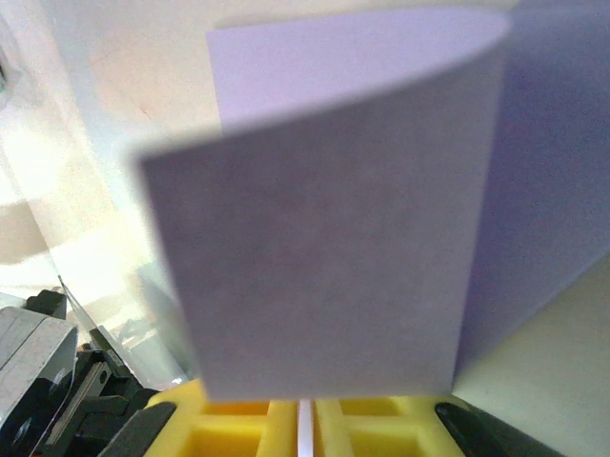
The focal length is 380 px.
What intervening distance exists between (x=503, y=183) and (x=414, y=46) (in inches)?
0.84

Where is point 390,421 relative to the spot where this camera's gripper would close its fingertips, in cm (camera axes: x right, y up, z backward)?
(1.3, 0.3, 3.5)

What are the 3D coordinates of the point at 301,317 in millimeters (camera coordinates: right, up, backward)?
(0, -13, -56)

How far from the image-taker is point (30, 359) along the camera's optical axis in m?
0.110

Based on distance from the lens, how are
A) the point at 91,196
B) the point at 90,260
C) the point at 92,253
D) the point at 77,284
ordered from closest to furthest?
1. the point at 91,196
2. the point at 92,253
3. the point at 90,260
4. the point at 77,284

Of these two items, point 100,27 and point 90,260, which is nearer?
point 100,27

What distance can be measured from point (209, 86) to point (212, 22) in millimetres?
14

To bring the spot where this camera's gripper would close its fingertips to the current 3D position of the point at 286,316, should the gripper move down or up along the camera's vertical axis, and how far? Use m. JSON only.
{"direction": "up", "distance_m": 0.021}

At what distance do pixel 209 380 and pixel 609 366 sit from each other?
5.6cm

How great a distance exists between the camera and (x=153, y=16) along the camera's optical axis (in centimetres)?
9.3

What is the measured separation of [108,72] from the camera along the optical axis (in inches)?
5.12

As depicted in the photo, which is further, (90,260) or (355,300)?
(90,260)

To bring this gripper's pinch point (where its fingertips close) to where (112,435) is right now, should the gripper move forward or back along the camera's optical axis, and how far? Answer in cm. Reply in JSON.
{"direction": "forward", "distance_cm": 5.7}

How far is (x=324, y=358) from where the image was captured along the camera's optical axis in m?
0.059

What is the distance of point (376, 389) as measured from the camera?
0.063 m

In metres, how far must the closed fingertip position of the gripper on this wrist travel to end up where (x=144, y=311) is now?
0.175

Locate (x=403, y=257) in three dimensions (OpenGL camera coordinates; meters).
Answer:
(0.014, -0.004, -0.053)

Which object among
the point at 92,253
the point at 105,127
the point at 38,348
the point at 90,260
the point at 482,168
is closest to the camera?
the point at 482,168

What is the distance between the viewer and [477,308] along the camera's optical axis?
5.7 cm

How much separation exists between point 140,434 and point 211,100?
0.069m

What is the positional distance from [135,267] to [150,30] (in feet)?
0.463

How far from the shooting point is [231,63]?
0.255ft

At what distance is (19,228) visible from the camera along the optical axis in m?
0.604

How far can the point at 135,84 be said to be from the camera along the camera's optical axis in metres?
0.116

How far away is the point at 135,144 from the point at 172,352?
13.3 cm

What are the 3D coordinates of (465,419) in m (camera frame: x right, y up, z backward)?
(0.026, -0.031, -0.059)
